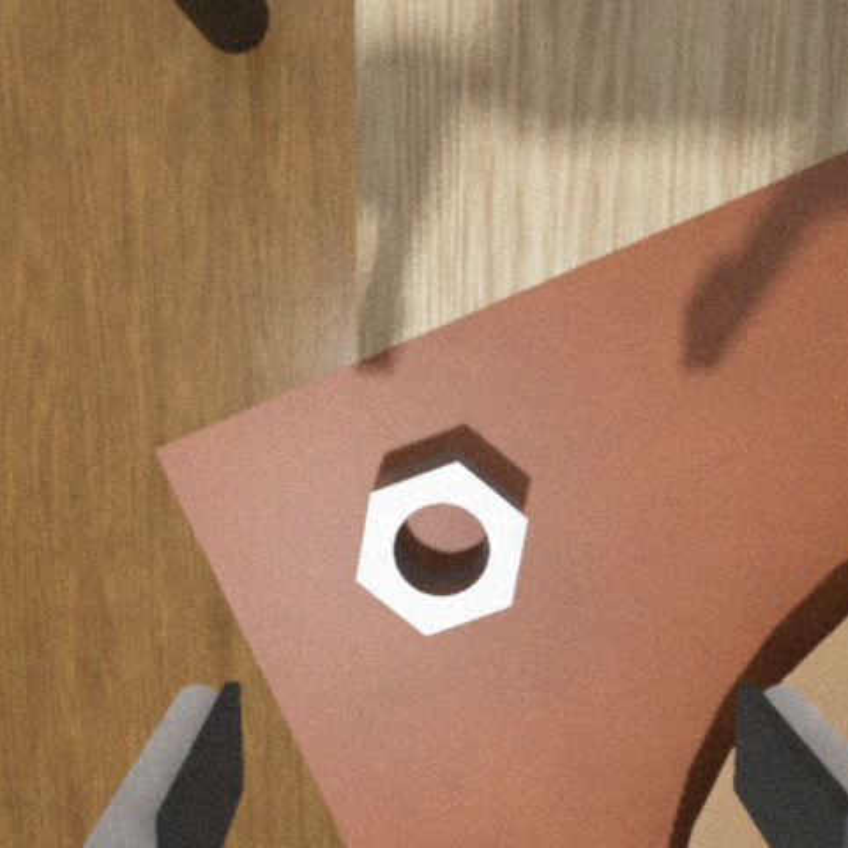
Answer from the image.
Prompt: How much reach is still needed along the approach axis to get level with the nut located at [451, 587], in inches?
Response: 4.3 inches

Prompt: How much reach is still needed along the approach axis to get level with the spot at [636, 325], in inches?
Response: 4.9 inches

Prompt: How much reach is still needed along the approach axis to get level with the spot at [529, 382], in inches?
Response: 4.9 inches

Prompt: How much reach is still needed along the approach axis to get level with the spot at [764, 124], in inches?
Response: 4.8 inches

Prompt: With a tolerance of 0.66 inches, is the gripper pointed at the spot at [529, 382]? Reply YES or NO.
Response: NO

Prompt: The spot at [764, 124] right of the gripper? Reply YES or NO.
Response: YES

